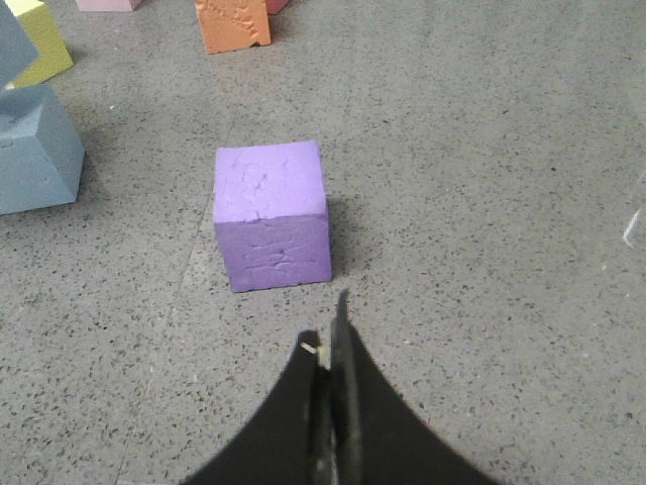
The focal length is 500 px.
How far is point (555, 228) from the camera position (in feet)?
1.02

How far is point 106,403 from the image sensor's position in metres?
0.25

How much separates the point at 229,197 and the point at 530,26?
0.39 metres

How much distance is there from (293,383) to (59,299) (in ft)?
0.83

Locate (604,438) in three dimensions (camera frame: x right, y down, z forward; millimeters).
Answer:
(128, 93, 226)

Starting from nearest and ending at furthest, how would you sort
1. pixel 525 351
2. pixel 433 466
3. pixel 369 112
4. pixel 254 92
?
pixel 433 466
pixel 525 351
pixel 369 112
pixel 254 92

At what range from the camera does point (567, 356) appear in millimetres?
253

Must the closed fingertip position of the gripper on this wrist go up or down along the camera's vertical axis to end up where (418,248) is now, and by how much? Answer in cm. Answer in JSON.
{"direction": "up", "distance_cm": 2.1}

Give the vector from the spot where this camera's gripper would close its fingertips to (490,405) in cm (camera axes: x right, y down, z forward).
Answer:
(7.8, 5.1, 12.2)

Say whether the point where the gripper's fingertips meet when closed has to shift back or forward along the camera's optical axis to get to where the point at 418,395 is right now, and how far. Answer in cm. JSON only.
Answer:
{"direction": "forward", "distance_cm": 12.7}

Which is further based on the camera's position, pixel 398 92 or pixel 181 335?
pixel 398 92

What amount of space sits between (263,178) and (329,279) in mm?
71

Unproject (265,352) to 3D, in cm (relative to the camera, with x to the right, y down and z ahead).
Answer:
(-2.8, 6.4, 26.4)

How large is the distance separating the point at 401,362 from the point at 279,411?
0.19 m

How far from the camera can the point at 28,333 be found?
279 mm

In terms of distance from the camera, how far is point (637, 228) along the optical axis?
307 millimetres

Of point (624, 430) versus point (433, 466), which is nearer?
point (433, 466)

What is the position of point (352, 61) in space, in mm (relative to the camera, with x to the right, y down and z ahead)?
(31, -157, 461)

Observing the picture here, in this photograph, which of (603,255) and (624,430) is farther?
(603,255)

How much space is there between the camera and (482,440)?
0.23 m

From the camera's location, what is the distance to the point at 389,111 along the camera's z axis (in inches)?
15.94

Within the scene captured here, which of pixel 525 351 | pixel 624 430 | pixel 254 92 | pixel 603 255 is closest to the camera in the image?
pixel 624 430

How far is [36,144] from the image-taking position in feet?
1.03

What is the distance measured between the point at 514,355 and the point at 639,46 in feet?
1.17

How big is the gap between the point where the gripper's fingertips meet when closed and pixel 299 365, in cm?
2.4

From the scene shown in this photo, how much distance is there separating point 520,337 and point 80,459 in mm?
223

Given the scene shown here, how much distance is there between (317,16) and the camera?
525 millimetres
